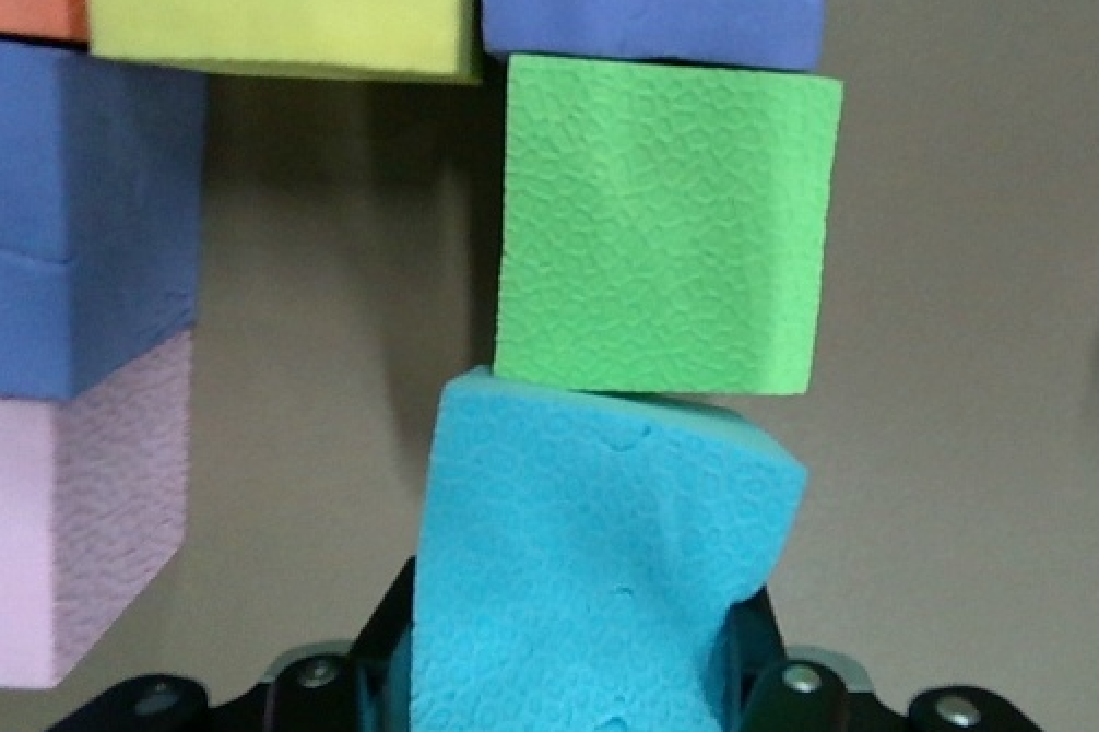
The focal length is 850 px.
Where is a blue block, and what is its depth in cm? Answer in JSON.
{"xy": [597, 529], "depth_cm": 12.9}
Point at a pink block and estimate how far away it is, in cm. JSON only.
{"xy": [57, 499], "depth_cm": 15.7}
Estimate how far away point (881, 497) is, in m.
0.24
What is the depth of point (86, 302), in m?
0.15
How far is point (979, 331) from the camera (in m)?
0.23
